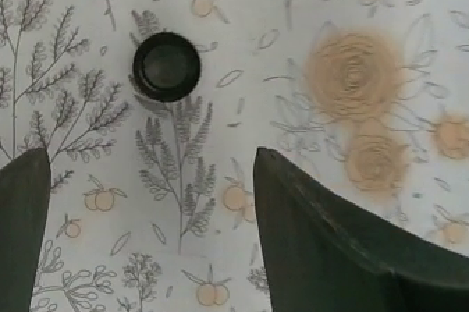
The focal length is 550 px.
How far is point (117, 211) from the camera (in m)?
0.252
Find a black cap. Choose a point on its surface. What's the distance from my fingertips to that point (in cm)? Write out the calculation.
Where the fingertips would meet: pixel (151, 161), depth: about 14.9 cm
Black cap: pixel (166, 70), depth: about 24.3 cm
Ahead = object depth - fingertip depth = 24.3 - 14.9 = 9.4 cm
Right of the fingertips: about 0.6 cm
Down from the fingertips: about -2.8 cm
Total distance = sqrt(ahead^2 + right^2 + down^2) = sqrt(9.4^2 + 0.6^2 + (-2.8)^2) = 9.8 cm
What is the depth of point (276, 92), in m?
0.250
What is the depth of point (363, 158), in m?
0.253
